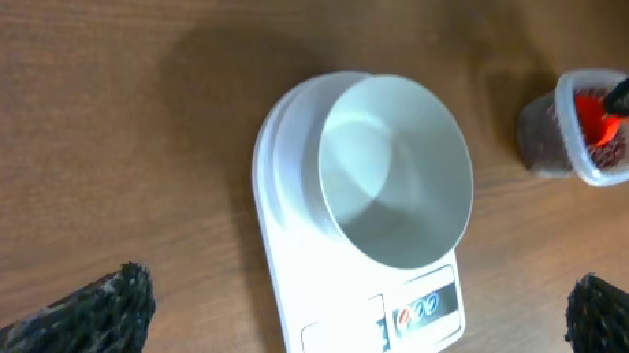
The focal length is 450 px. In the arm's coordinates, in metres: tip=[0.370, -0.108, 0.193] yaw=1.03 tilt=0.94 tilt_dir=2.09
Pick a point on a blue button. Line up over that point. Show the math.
Blue button: at (432, 297)
Spot straight below the gripper: (166, 290)
Offset right in the picture: about 0.190 m
Offset up in the picture: about -0.002 m
Picture right, in the arm's axes = (cos(yaw), sin(yaw)) = (cos(1.03), sin(1.03)) = (0.515, 0.857)
Picture up, in the arm's axes = (-sin(yaw), cos(yaw)) = (-0.857, 0.515)
Move = offset right * picture right + offset up * picture up = 0.190 * (0.515, 0.857) + (-0.002) * (-0.857, 0.515) = (0.100, 0.162) m
Goal = tip + move = (0.370, -0.108) + (0.100, 0.162) = (0.470, 0.054) m
Length of the move = sqrt(0.100^2 + 0.162^2) = 0.190 m
Lined up to begin with (within 0.02 m)? 0.190 >= 0.02, so no
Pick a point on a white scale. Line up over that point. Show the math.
White scale: at (372, 316)
Spot straight below the gripper: (166, 290)
Offset right in the picture: about 0.133 m
Offset up in the picture: about -0.014 m
Picture right, in the arm's axes = (cos(yaw), sin(yaw)) = (cos(1.03), sin(1.03)) = (0.515, 0.857)
Picture up, in the arm's axes = (-sin(yaw), cos(yaw)) = (-0.857, 0.515)
Move = offset right * picture right + offset up * picture up = 0.133 * (0.515, 0.857) + (-0.014) * (-0.857, 0.515) = (0.080, 0.107) m
Goal = tip + move = (0.370, -0.108) + (0.080, 0.107) = (0.450, -0.001) m
Length of the move = sqrt(0.080^2 + 0.107^2) = 0.134 m
Lined up to begin with (within 0.02 m)? 0.134 >= 0.02, so no
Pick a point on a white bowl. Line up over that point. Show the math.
White bowl: at (397, 175)
Spot straight below the gripper: (166, 290)
Offset right in the picture: about 0.135 m
Offset up in the picture: about 0.081 m
Picture right, in the arm's axes = (cos(yaw), sin(yaw)) = (cos(1.03), sin(1.03)) = (0.515, 0.857)
Picture up, in the arm's axes = (-sin(yaw), cos(yaw)) = (-0.857, 0.515)
Move = offset right * picture right + offset up * picture up = 0.135 * (0.515, 0.857) + 0.081 * (-0.857, 0.515) = (0.000, 0.157) m
Goal = tip + move = (0.370, -0.108) + (0.000, 0.157) = (0.370, 0.049) m
Length of the move = sqrt(0.000^2 + 0.157^2) = 0.157 m
Lined up to begin with (within 0.02 m)? 0.157 >= 0.02, so no
